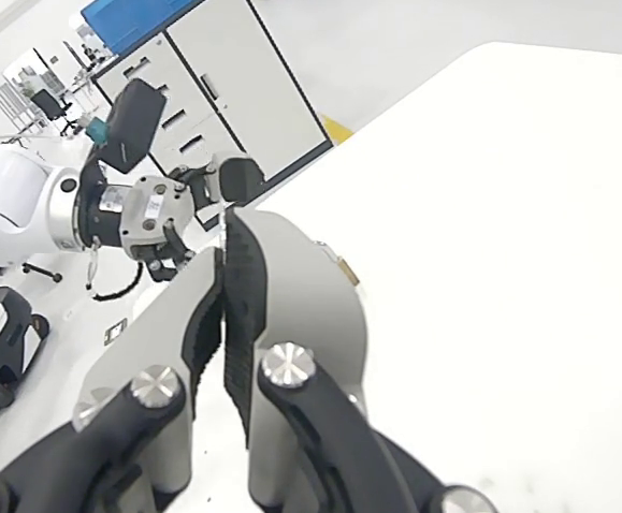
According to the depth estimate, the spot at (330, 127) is 2.81 m from the camera.
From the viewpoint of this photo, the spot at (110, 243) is 0.43 m away.
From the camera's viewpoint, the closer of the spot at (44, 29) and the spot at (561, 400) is the spot at (561, 400).
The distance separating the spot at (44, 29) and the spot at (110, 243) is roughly 6.42 m.
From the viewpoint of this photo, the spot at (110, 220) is 0.42 m away.
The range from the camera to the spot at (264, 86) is 2.13 m.
